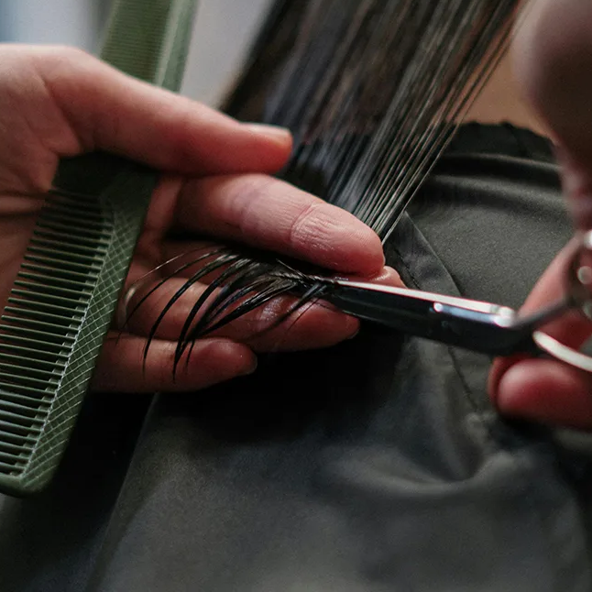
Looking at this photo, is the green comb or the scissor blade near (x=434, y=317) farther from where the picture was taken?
the green comb
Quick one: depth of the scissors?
approximately 36.3 cm
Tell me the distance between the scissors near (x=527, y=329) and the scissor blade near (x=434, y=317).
approximately 2.8 cm
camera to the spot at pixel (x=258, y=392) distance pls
approximately 41.8 cm
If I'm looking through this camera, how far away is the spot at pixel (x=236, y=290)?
approximately 43.0 cm
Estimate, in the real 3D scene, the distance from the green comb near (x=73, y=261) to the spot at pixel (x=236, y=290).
approximately 6.7 cm
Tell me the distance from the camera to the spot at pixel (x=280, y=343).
approximately 41.3 cm
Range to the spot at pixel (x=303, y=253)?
approximately 42.6 cm
